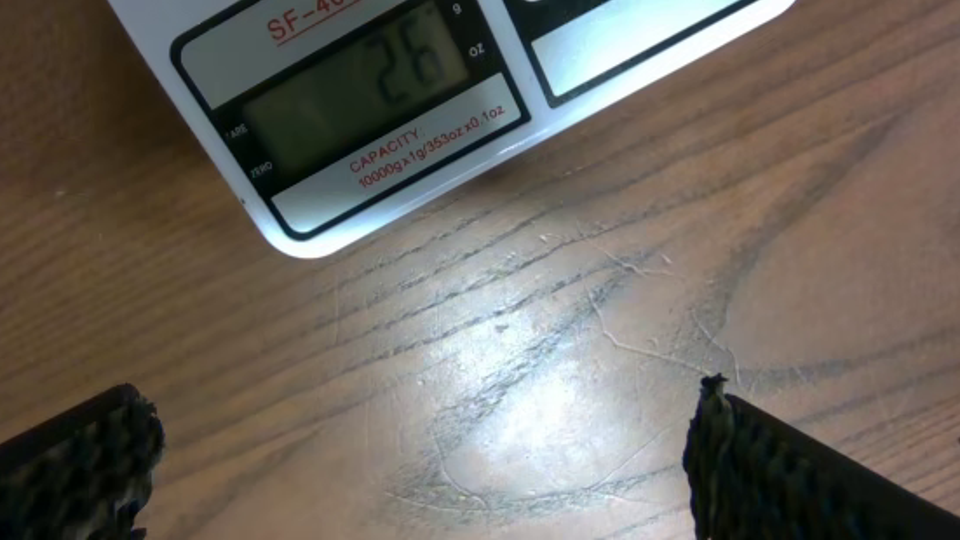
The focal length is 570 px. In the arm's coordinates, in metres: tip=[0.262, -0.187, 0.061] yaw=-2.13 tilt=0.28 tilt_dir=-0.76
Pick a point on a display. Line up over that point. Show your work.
Display: at (331, 105)
Spot straight below the gripper: (409, 295)
Gap right in the picture ≈ -0.020 m
Gap up in the picture ≈ 0.054 m
Picture right, in the arm's axes = (cos(yaw), sin(yaw)) = (cos(-2.13), sin(-2.13)) = (-0.531, -0.848)
Picture up, in the arm's axes = (-sin(yaw), cos(yaw)) = (0.848, -0.531)
Move = gap right × picture right + gap up × picture up = -0.020 × (-0.531, -0.848) + 0.054 × (0.848, -0.531) = (0.056, -0.012) m
Target = tip + move = (0.262, -0.187) + (0.056, -0.012) = (0.318, -0.199) m
Length of the move = √(0.056² + (-0.012)²) = 0.057 m
Lined up to begin with (within 0.02 m)? 0.057 ≥ 0.02, so no
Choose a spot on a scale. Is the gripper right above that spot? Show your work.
Scale: at (375, 46)
Spot straight below the gripper: (409, 295)
Gap right in the picture ≈ -0.009 m
Gap up in the picture ≈ 0.067 m
Picture right, in the arm's axes = (cos(yaw), sin(yaw)) = (cos(-2.13), sin(-2.13)) = (-0.531, -0.848)
Picture up, in the arm's axes = (-sin(yaw), cos(yaw)) = (0.848, -0.531)
Move = gap right × picture right + gap up × picture up = -0.009 × (-0.531, -0.848) + 0.067 × (0.848, -0.531) = (0.062, -0.028) m
Target = tip + move = (0.262, -0.187) + (0.062, -0.028) = (0.324, -0.215) m
Length of the move = √(0.062² + (-0.028)²) = 0.068 m
Lined up (within 0.02 m)? 0.068 ≥ 0.02, so no
